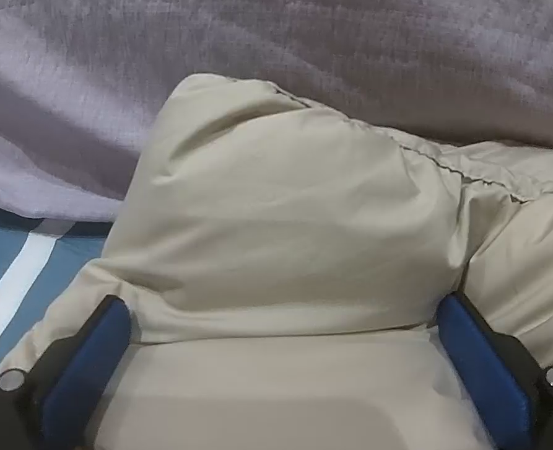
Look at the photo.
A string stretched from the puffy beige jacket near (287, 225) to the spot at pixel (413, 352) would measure 56 millimeters.
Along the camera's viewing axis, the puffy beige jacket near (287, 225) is 99 millimeters out.
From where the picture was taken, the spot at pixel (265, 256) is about 102 millimeters away.
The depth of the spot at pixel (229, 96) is 101 millimeters.
